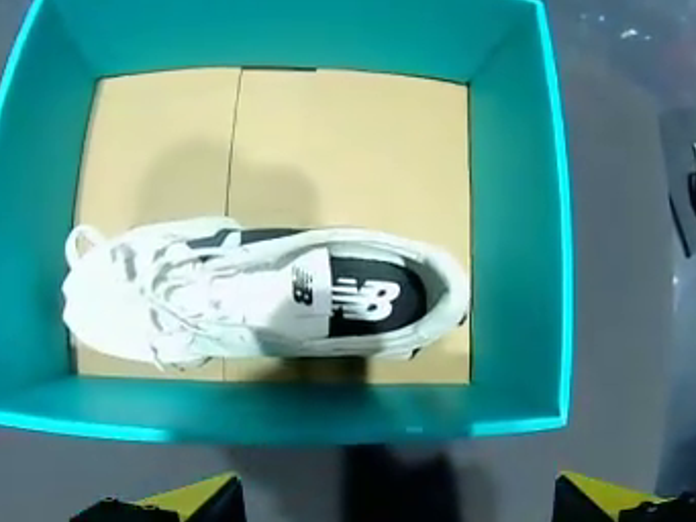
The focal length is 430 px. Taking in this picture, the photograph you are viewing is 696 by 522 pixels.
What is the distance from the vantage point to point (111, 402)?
23.5 cm

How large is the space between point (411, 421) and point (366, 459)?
0.465 ft

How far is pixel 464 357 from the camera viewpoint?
360mm

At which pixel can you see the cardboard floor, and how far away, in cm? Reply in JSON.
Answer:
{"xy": [352, 143], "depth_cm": 36.7}

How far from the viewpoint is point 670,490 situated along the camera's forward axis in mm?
1199

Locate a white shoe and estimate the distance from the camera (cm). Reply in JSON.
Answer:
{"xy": [270, 290], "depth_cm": 25.0}

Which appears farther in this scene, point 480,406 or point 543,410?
point 480,406

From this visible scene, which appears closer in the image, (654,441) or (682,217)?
(654,441)

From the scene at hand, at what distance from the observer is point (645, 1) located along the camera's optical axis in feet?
4.998

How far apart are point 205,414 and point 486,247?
0.812ft

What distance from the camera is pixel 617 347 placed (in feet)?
1.275

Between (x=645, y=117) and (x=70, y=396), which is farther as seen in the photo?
(x=645, y=117)

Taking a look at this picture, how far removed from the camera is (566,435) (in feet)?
1.213

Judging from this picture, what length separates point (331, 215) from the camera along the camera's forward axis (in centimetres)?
35.9

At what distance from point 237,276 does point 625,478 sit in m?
0.464

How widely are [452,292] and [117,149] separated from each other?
30.6 centimetres

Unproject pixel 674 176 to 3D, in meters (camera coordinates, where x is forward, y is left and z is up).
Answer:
(1.365, -1.288, 0.403)

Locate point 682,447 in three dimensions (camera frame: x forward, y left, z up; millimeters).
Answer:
(1228, -1338, -702)

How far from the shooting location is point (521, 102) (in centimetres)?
28.6
